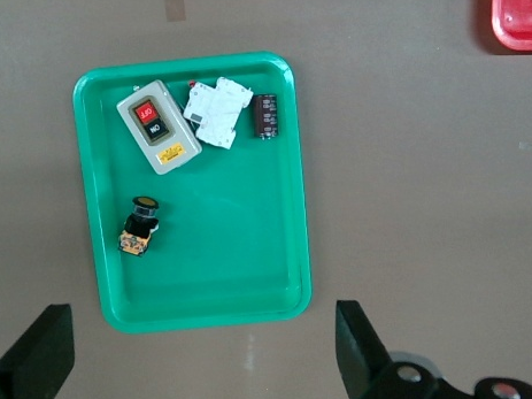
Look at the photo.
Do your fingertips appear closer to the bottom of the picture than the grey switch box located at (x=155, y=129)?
Yes.
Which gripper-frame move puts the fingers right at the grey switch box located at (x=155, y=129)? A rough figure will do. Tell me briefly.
0.08 metres left, 0.05 metres up and 0.34 metres forward, gripper frame.
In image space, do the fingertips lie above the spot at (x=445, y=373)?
Yes.
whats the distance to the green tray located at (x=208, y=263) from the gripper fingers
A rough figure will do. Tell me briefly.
0.42 metres.
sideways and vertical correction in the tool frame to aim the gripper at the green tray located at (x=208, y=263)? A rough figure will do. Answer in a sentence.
To line the gripper up with the green tray located at (x=208, y=263) in its own frame, it should move 0.02 metres left and 0.13 metres down.
